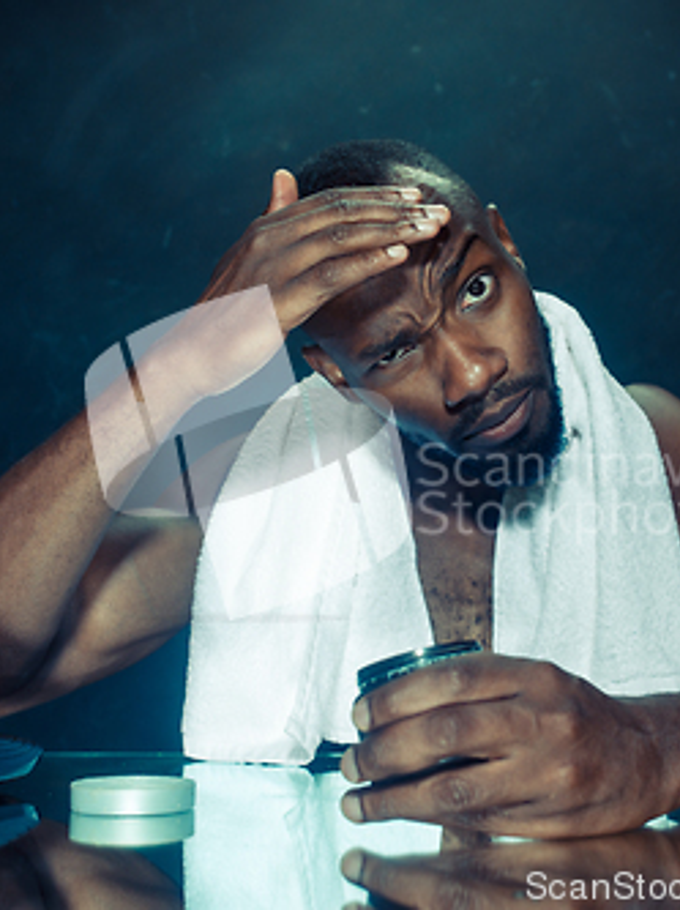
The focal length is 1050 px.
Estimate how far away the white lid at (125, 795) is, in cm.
68.1
